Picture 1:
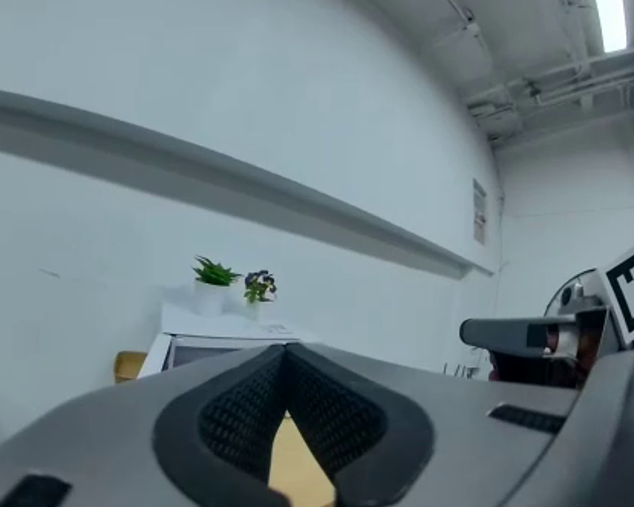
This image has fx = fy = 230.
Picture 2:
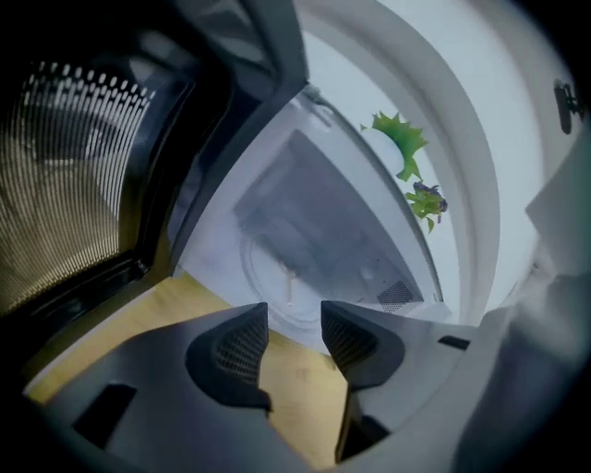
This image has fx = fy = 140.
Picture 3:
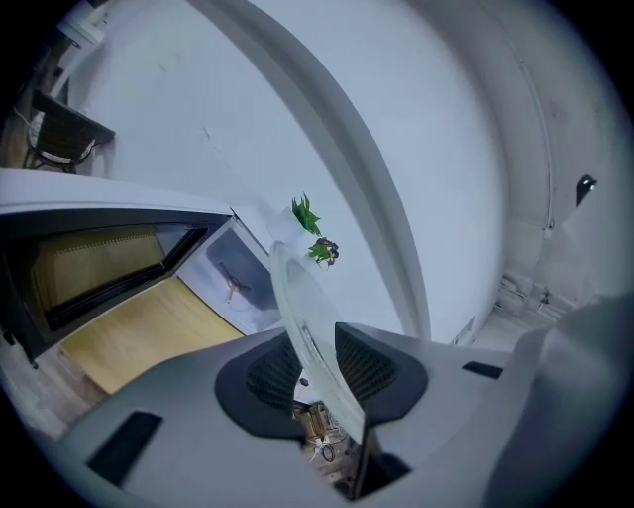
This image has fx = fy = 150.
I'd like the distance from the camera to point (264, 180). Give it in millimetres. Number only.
563
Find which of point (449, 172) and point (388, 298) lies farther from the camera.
point (388, 298)
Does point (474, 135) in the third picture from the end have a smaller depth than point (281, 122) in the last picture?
No.
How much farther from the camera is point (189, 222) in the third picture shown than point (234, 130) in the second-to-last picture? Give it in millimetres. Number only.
98
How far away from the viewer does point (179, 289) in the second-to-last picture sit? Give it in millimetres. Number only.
143
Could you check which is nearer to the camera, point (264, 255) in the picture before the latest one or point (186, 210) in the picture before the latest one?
point (186, 210) in the picture before the latest one
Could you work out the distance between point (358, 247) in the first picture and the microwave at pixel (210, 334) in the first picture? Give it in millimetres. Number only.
874
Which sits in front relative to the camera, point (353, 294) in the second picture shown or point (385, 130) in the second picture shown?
point (385, 130) in the second picture shown
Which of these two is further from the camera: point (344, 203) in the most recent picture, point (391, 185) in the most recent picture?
point (344, 203) in the most recent picture
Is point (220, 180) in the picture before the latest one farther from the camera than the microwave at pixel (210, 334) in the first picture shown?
No.
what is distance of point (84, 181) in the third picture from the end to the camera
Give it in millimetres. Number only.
505
